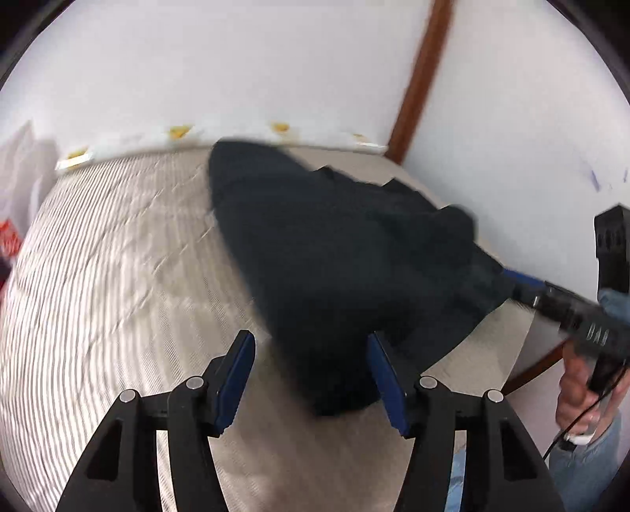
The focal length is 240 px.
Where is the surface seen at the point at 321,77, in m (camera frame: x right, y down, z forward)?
(0.024, -0.507, 0.475)

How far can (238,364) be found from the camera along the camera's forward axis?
89mm

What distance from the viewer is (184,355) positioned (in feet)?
0.515

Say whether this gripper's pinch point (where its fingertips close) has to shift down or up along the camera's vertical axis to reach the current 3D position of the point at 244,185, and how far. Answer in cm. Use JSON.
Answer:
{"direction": "up", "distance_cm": 12.2}

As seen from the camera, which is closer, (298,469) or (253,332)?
(298,469)

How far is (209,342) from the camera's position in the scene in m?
0.171

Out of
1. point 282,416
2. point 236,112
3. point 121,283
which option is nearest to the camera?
point 282,416

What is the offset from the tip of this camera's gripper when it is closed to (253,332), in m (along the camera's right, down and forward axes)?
(-0.046, 0.012, 0.057)

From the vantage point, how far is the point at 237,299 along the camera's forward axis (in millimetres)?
206

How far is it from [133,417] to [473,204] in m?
0.803

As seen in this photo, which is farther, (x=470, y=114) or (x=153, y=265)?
(x=470, y=114)

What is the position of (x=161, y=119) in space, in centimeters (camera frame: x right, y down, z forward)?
(-32.4, -33.3, 37.1)

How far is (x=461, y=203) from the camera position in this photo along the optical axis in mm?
623

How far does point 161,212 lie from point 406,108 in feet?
2.581

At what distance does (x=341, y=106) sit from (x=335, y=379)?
0.686m

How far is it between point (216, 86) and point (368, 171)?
40.6cm

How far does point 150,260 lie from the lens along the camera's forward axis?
20.7 centimetres

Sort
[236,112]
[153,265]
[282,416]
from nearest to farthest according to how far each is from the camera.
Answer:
1. [282,416]
2. [153,265]
3. [236,112]

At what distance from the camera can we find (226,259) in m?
0.234

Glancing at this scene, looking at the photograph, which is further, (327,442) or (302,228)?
(302,228)

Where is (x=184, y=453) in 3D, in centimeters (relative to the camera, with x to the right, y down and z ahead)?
(-3.3, 4.6, 4.3)

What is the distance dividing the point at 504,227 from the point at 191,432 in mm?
765

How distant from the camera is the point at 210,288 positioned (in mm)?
205

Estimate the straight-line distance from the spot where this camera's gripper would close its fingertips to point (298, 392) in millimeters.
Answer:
61

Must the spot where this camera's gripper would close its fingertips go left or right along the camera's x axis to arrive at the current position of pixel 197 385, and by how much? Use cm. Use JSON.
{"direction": "left", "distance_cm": 3.9}

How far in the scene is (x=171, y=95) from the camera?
0.345 meters

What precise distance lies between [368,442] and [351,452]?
0.050 ft
